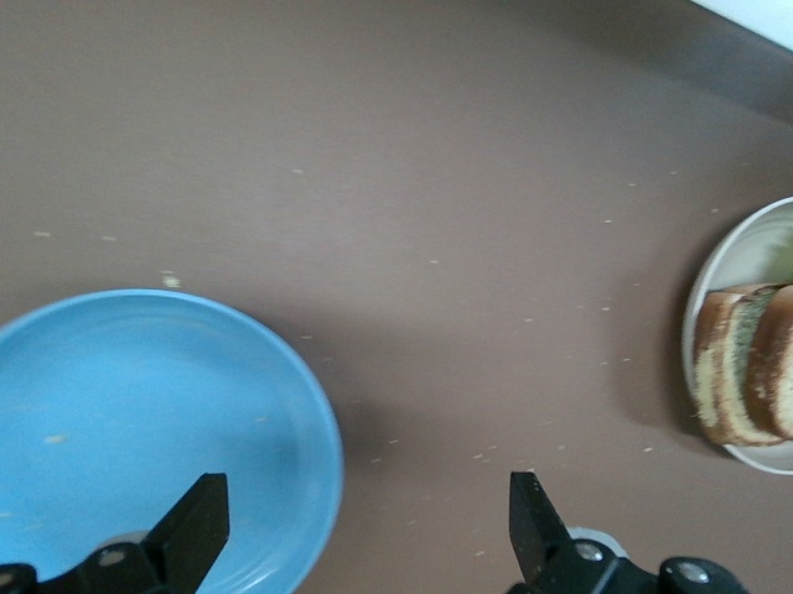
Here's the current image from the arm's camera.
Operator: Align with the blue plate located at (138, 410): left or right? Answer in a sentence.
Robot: Relative to the end effector, the blue plate located at (138, 410) falls on the left.
